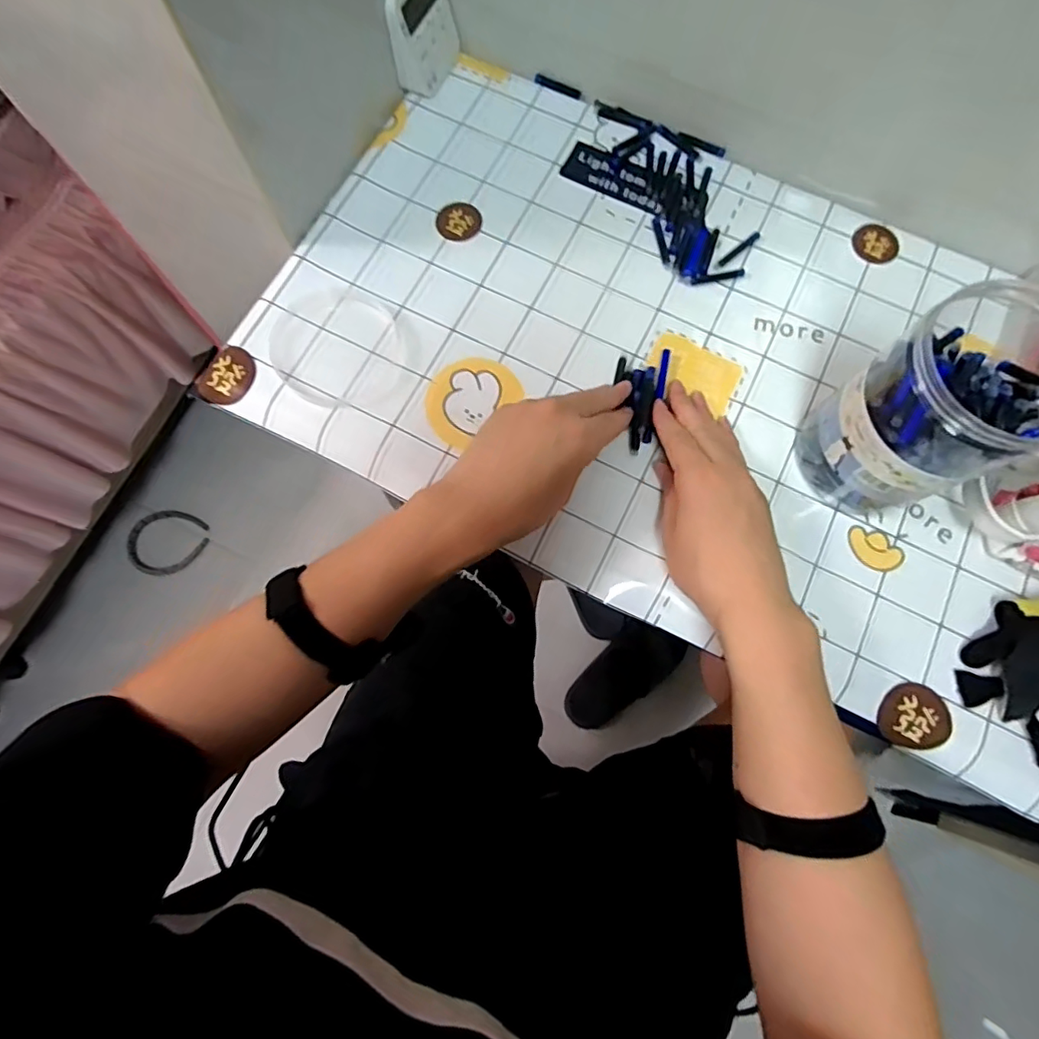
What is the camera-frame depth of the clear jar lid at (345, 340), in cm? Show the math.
Edges: (268, 347), (404, 347)
Real size across the line of sight ≈ 11.0 cm
Size in the image = 404 − 268 = 136 px
Focal length ≈ 570 px
Depth = focal length × real size / size in the image = 570 × 11.0 / 136 = 46.1 cm
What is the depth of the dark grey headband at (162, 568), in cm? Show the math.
Edges: (126, 542), (209, 542)
Real size across the line of sight ≈ 16.5 cm
Size in the image = 209 − 126 = 83 px
Depth = focal length × real size / size in the image = 570 × 16.5 / 83 = 113.3 cm
